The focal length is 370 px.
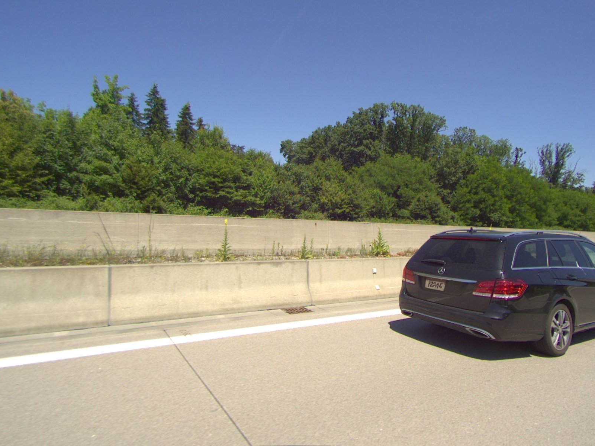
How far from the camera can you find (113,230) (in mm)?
7572

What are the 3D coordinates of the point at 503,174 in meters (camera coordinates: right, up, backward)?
(30.68, 6.91, -54.64)

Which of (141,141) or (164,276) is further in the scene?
(141,141)

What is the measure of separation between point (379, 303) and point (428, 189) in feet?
168

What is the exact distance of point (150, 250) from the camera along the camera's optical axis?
7.80 metres

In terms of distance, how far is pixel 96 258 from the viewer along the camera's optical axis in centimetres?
667

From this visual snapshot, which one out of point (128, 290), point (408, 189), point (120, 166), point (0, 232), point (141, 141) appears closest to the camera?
point (128, 290)

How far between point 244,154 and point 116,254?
29.6 m

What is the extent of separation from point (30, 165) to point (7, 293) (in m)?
28.2

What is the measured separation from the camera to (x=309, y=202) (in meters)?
37.3

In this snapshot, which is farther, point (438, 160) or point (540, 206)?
point (540, 206)

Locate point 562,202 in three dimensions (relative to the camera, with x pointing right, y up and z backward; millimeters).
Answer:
(50818, 3772, -70261)

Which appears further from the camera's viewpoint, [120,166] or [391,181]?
[391,181]

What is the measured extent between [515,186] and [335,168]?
31091 mm

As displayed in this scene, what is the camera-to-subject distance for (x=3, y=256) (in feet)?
20.6

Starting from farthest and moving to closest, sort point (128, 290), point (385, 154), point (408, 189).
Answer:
point (385, 154), point (408, 189), point (128, 290)

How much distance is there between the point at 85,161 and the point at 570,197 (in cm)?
7963

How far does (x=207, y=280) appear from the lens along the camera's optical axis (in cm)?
623

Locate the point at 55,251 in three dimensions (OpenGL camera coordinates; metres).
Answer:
(-4.60, -0.52, -6.94)

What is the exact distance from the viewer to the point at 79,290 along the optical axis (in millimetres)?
5309

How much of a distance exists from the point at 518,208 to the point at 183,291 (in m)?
57.4

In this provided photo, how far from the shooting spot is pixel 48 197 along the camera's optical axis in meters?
25.3

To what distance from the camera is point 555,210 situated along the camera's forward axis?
69.5 meters
